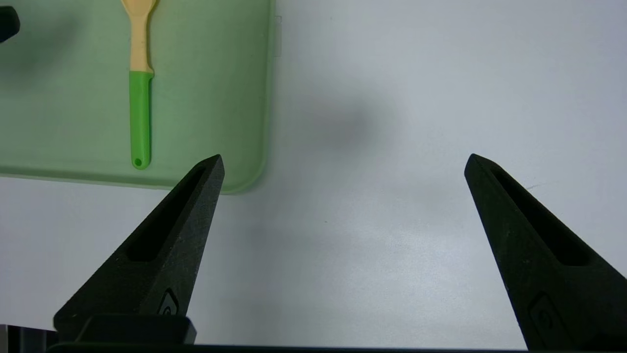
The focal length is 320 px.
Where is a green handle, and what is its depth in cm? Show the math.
Location: (140, 77)
Endpoints: (139, 169), (141, 71)
Size in pixels = sqrt((141 - 139)^2 + (169 - 71)^2) = 98 px
Physical size: about 7.7 cm
Depth = focal length * physical size / size in pixels = 320 * 7.7 / 98 = 25.1 cm
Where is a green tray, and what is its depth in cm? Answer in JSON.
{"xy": [64, 58], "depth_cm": 26.4}
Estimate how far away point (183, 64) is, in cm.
25.4
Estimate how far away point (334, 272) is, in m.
0.257
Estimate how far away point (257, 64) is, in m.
0.248
